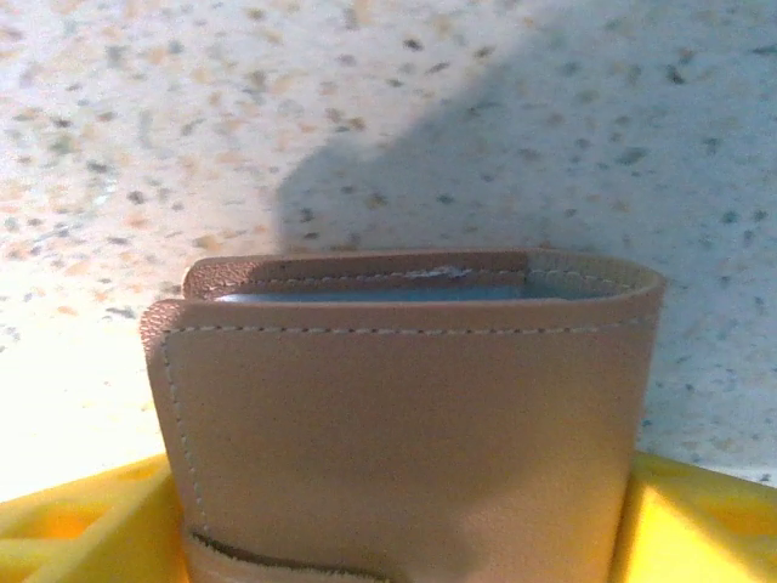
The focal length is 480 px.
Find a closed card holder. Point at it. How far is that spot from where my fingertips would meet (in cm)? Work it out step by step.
Where the fingertips would meet: pixel (397, 473), depth ≈ 9.3 cm
Closed card holder: pixel (407, 413), depth ≈ 6.3 cm
Ahead = object depth - fingertip depth = 6.3 - 9.3 = -3.0 cm
Right of the fingertips ≈ 0.1 cm
Down from the fingertips ≈ -1.9 cm
Distance = √(ahead² + right² + down²) = √((-3.0)² + 0.1² + (-1.9)²) = 3.6 cm
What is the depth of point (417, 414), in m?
0.06
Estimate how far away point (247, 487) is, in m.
0.07
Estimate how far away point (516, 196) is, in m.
0.08
